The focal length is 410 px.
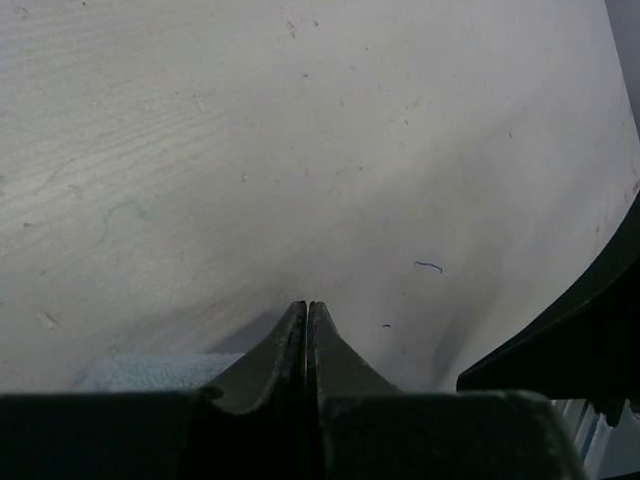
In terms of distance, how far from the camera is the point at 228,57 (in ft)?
0.511

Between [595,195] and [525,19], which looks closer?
[525,19]

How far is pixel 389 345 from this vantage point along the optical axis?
19.4 centimetres

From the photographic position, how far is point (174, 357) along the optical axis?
13.4 cm

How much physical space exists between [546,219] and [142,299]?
0.294 metres

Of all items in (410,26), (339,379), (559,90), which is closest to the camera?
(339,379)

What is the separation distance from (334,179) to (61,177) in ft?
0.340

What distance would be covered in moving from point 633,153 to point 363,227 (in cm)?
44.9

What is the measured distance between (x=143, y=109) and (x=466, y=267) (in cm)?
18.8

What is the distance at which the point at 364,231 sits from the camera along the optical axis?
0.626 feet

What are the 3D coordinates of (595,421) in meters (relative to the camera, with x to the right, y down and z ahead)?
(0.228, 0.150, 0.324)

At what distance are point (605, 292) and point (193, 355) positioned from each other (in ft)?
0.486

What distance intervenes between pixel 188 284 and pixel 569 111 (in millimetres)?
367

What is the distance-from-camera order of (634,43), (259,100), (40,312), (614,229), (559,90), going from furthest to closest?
(634,43), (614,229), (559,90), (259,100), (40,312)

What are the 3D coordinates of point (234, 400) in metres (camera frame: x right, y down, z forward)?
(-0.014, 0.027, 0.069)

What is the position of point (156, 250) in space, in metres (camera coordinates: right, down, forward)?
(-0.053, 0.003, 0.134)

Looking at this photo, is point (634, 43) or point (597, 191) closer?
point (597, 191)

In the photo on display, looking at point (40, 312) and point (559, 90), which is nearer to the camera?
point (40, 312)

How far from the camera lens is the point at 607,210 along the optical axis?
391mm

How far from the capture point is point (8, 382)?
10.9cm

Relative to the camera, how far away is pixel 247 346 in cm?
15.0

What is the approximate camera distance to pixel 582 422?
310 millimetres

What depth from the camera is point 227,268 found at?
0.148m
